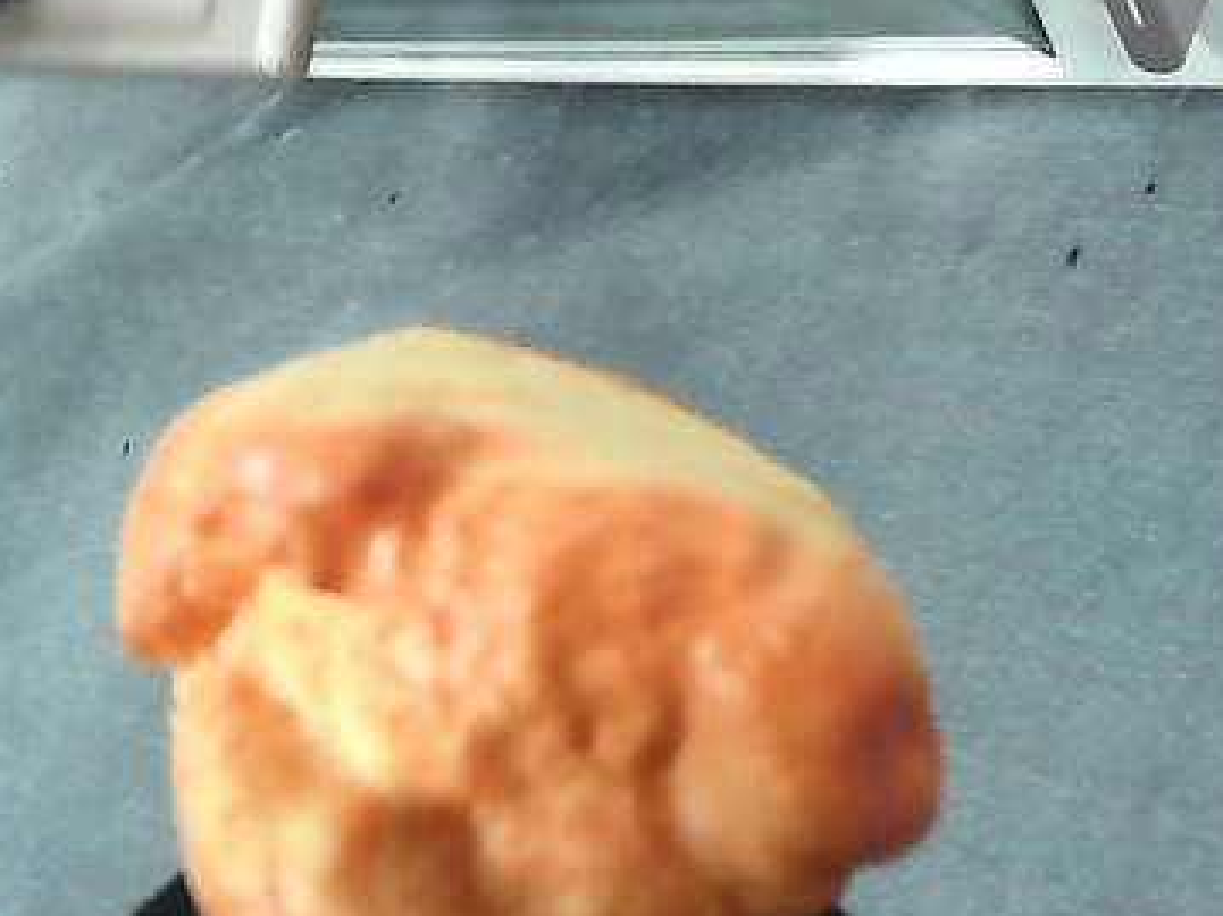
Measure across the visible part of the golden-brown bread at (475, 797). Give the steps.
Real span ≈ 4.2 cm
Opposite edges: (188, 874), (926, 677)
Apparent span = sqrt((926 - 188)^2 + (874 - 677)^2) = 764 px
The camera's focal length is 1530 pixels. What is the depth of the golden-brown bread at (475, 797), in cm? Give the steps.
Distance = focal length * real span / apparent span = 1530 * 4.2 / 764 = 8.4 cm
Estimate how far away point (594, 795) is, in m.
0.078
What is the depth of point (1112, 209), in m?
0.359
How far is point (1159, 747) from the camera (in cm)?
31.0
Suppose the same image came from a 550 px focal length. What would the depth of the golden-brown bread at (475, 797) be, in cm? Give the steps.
Distance = focal length * real span / apparent span = 550 * 4.2 / 764 = 3.0 cm
